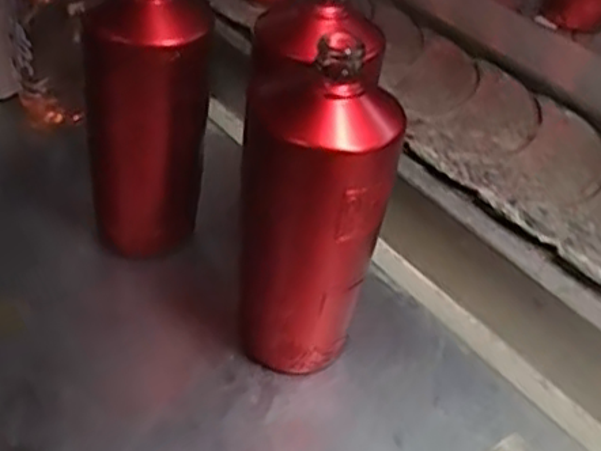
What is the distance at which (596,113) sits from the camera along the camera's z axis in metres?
0.765

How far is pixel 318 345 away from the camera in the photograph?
0.500 meters

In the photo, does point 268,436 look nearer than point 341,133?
No

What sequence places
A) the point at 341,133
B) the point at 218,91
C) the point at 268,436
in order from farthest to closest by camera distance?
the point at 218,91, the point at 268,436, the point at 341,133

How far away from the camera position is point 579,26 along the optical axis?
92.1cm

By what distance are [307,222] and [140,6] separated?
17.5 cm

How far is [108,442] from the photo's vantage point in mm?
452

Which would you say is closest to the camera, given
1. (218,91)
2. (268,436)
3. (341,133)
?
(341,133)

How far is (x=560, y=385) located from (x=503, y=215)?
13.4cm

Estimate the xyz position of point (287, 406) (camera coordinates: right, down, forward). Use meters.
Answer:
(-0.009, 0.114, 0.494)

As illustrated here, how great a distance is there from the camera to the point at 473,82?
2.712 ft

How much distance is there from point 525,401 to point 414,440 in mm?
87

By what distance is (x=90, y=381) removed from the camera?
48.0 cm

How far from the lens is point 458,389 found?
20.61 inches

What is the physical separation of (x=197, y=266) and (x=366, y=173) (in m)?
0.187

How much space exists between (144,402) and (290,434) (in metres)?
0.091

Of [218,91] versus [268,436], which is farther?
[218,91]

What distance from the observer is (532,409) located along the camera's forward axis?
51.8 cm

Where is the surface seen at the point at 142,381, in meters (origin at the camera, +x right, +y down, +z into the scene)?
(-0.100, 0.098, 0.489)

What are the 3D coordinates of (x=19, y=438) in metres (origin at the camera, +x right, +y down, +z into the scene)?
(-0.158, 0.120, 0.437)

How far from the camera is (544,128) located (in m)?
0.747

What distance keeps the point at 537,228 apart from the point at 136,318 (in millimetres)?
311
